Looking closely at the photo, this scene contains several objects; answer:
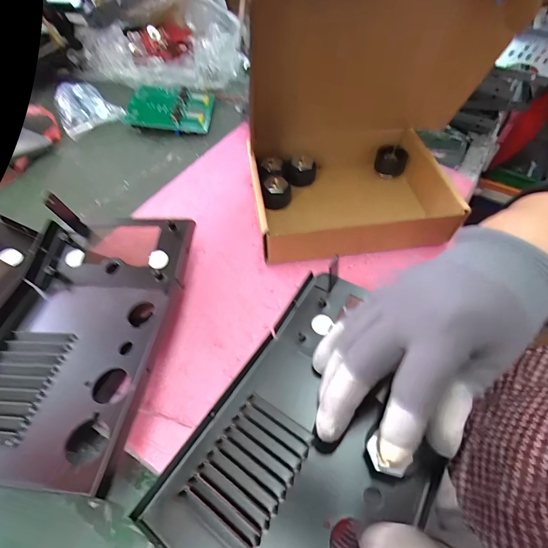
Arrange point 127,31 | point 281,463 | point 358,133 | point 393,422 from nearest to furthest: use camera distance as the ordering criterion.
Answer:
point 393,422, point 281,463, point 358,133, point 127,31

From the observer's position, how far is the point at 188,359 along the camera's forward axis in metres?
0.229

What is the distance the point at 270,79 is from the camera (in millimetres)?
330

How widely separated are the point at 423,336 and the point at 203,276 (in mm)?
180

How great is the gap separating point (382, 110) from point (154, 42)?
425 mm

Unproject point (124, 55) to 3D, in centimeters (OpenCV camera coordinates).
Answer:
(-23.3, -33.9, 48.7)

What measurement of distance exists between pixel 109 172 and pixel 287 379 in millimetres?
310

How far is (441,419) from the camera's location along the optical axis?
0.521ft

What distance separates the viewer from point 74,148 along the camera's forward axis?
15.21 inches

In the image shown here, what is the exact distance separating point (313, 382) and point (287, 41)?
0.892 ft

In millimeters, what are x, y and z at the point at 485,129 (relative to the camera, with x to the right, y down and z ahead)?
(271, -185, 402)

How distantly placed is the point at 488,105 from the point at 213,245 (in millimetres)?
368

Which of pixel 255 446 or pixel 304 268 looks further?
pixel 304 268

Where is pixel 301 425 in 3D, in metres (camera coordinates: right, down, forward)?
(0.018, 0.096, 0.198)

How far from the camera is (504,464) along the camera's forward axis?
0.281m

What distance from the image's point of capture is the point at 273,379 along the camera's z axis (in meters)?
0.217

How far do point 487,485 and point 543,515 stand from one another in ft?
0.169

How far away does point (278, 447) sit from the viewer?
0.629ft

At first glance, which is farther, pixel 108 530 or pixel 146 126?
pixel 146 126

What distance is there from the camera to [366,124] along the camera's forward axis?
354 mm

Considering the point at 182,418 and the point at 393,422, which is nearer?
the point at 393,422

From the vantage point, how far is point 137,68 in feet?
1.616

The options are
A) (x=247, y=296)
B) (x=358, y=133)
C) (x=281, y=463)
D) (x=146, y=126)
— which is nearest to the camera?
(x=281, y=463)
